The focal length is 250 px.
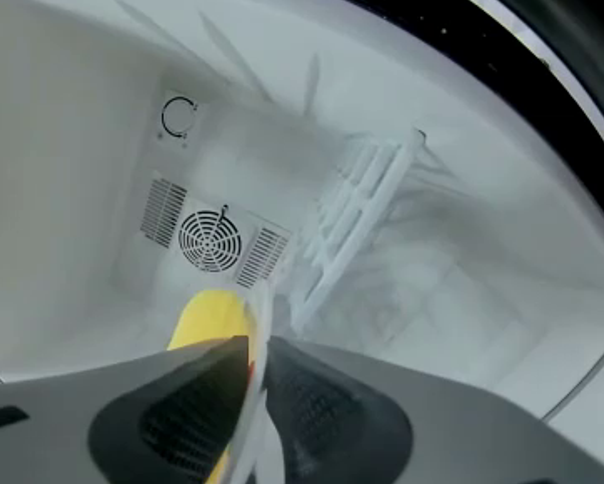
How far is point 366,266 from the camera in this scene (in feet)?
1.02

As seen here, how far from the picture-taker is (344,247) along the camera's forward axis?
116 mm

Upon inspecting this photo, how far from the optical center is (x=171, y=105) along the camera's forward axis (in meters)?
0.23

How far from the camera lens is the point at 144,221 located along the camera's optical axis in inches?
11.32

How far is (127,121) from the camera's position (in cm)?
20.6

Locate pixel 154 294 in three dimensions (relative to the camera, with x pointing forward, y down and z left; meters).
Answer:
(0.334, 0.083, 0.216)

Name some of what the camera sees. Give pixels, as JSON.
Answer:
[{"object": "wire shelf", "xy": [361, 201]}]

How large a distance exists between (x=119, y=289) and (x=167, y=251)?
0.13 meters

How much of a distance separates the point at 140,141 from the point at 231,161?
11.5 cm

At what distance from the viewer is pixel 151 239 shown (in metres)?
0.30

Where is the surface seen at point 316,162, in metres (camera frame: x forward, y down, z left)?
(0.265, -0.085, -0.017)

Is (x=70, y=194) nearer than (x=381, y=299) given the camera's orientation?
Yes

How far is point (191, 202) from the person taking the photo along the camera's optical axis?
0.28 m

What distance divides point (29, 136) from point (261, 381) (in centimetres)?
22.4

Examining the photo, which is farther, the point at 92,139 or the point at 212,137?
the point at 212,137

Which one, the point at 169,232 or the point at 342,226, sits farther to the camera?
the point at 169,232

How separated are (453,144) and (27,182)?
0.899 feet

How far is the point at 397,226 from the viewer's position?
0.29 meters
